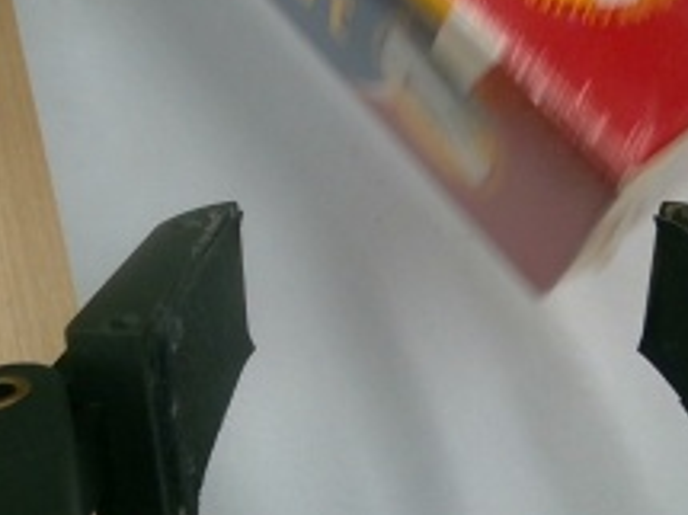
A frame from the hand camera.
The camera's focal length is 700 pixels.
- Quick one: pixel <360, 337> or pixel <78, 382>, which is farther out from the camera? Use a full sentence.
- Of pixel <78, 382> and pixel <360, 337>, the one farther from the camera is pixel <360, 337>.
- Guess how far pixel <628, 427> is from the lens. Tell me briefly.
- The photo places pixel <628, 427> at a depth of 19.2 cm.
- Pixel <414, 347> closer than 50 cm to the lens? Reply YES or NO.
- YES.
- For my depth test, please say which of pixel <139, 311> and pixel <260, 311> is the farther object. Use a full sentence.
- Of pixel <139, 311> and pixel <260, 311>, the one with the larger depth is pixel <260, 311>.
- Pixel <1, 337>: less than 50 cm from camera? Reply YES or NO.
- YES.
